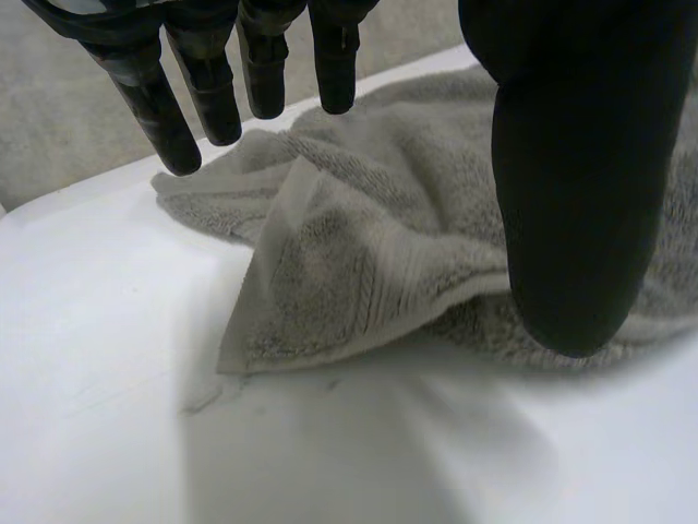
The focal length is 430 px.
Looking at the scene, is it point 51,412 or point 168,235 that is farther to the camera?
point 168,235

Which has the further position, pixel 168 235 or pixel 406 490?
pixel 168 235

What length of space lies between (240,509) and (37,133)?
2.176 feet

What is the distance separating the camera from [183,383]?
0.590ft

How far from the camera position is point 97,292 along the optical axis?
0.915ft

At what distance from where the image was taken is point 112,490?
0.472 feet

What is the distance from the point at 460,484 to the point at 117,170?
654 millimetres

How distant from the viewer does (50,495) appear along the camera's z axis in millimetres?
149

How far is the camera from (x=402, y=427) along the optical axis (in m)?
0.14

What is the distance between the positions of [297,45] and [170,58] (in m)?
0.18

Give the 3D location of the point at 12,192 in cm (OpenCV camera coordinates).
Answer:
(-48.4, -10.5, 60.8)

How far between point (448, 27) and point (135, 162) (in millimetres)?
551

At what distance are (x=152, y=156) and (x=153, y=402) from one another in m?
0.56

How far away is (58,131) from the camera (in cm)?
59.6

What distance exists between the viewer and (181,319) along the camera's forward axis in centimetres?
22.3

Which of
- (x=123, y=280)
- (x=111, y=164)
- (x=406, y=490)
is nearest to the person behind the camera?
(x=406, y=490)

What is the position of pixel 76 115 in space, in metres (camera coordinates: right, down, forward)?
(-0.383, -0.211, 0.595)

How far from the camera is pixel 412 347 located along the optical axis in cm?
16.2

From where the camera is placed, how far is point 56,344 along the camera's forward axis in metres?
0.24

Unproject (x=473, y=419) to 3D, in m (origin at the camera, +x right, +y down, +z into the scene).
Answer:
(0.038, 0.048, 0.132)

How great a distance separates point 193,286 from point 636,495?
8.71 inches

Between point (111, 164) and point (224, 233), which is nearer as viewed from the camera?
point (224, 233)

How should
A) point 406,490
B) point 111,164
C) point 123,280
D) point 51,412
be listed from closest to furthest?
point 406,490
point 51,412
point 123,280
point 111,164
